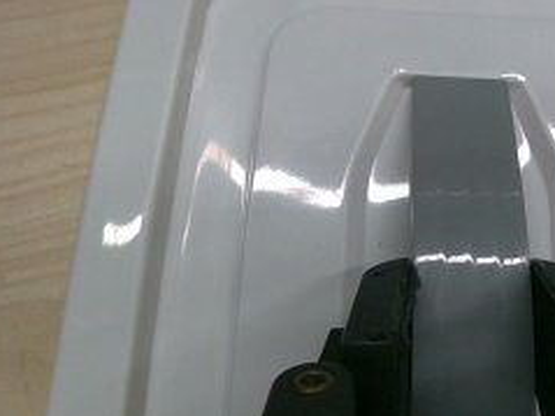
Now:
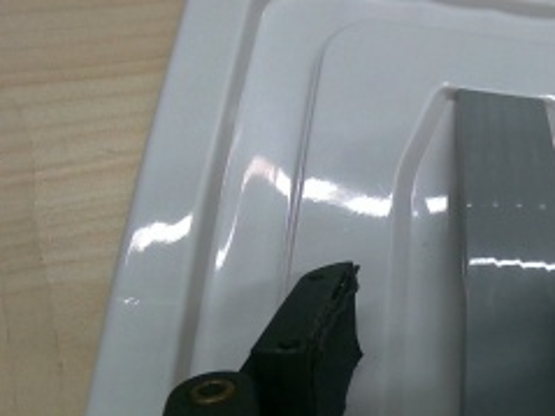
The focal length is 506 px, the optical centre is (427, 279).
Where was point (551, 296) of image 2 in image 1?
[503, 293]
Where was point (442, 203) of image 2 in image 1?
[398, 198]
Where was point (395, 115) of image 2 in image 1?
[348, 108]
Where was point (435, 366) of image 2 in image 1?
hidden
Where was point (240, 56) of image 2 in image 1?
[187, 59]
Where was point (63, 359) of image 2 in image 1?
[28, 375]
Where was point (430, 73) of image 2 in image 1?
[385, 60]
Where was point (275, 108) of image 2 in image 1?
[224, 110]
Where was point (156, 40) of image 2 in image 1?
[105, 49]
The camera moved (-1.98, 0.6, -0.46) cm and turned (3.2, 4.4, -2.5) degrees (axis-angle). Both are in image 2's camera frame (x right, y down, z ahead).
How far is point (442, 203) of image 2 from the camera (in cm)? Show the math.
Same point in image 1: (398, 198)
Lens distortion: small
Without the rotation = (398, 198) rotated by (-3.2, -4.4, 2.5) degrees = (362, 224)
Parallax in x = 362 - 442 = -80 px
Pixels from centre = 362 - 427 = -65 px
Depth = (focal length * move right - pixels from centre * move ahead) / parallax = (506 * (-1.98) - (-65) * (-0.46)) / (-80) = (-1001.88 - 29.9) / (-80) = -1031.78 / (-80) = 12.9 cm
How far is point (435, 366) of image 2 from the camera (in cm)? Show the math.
Same point in image 1: hidden, so can't triangulate
Depth by eye ~ 12.7 cm
